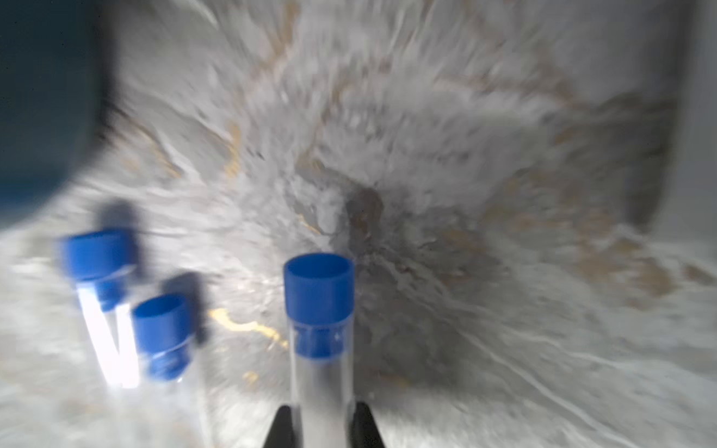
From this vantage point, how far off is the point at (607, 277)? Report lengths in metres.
0.10 m

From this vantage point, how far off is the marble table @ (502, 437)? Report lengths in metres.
0.11 m

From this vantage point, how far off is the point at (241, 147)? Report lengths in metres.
0.10 m

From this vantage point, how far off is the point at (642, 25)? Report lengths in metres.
0.09 m

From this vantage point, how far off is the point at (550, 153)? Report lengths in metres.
0.09 m

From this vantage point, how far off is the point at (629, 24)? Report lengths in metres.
0.09 m

